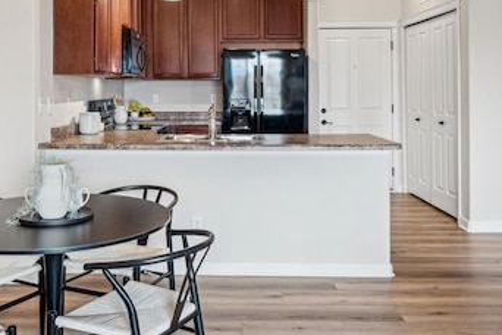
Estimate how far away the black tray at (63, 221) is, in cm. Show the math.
Endpoints: (18, 222), (93, 215)
True span ≈ 29.5 cm
Span in the image = sqrt((93 - 18)^2 + (222 - 215)^2) = 75 px
Focal length ≈ 520 px
Distance from the camera = focal length * true span / span in the image = 520 * 29.5 / 75 = 204.5 cm
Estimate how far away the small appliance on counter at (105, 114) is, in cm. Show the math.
Endpoints: (103, 98), (103, 129)
True span ≈ 31.0 cm
Span in the image = 129 - 98 = 31 px
Distance from the camera = focal length * true span / span in the image = 520 * 31.0 / 31 = 520.0 cm
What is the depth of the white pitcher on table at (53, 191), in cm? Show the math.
Endpoints: (25, 193), (90, 194)
True span ≈ 25.3 cm
Span in the image = sqrt((90 - 25)^2 + (194 - 193)^2) = 65 px
Distance from the camera = focal length * true span / span in the image = 520 * 25.3 / 65 = 202.4 cm
